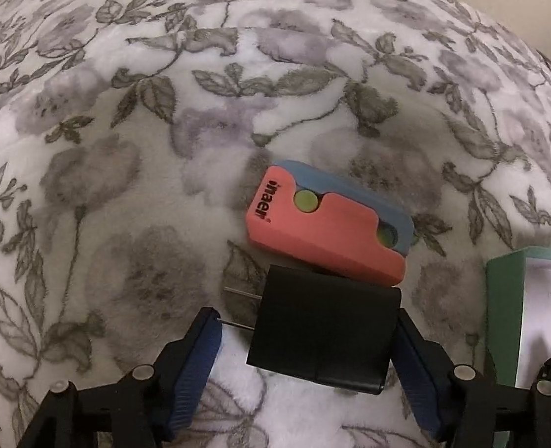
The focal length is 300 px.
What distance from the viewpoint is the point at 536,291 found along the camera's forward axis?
0.14 meters

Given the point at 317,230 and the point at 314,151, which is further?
the point at 314,151

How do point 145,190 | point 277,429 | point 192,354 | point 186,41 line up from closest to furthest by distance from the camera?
1. point 192,354
2. point 277,429
3. point 145,190
4. point 186,41

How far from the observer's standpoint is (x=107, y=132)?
149mm

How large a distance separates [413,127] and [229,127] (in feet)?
0.35

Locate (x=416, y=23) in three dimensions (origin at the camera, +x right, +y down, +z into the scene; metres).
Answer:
(0.120, -0.181, 0.206)

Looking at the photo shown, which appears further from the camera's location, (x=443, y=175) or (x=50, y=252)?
(x=443, y=175)

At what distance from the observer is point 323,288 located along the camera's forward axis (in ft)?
0.35

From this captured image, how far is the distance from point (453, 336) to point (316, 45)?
7.46 inches

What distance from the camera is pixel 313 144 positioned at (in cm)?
15.5

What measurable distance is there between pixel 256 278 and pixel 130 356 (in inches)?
2.73

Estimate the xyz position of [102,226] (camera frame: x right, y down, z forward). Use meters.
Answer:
(-0.086, 0.000, 0.133)

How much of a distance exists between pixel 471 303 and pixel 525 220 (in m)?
0.08

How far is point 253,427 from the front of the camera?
0.11 meters

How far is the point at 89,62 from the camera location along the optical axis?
16.1 centimetres

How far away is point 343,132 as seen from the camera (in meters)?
0.16

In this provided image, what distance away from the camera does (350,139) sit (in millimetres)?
158

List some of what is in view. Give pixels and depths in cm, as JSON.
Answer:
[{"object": "floral blanket", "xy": [104, 142], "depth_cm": 14.7}, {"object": "black plug adapter", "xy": [324, 335], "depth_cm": 10.0}]
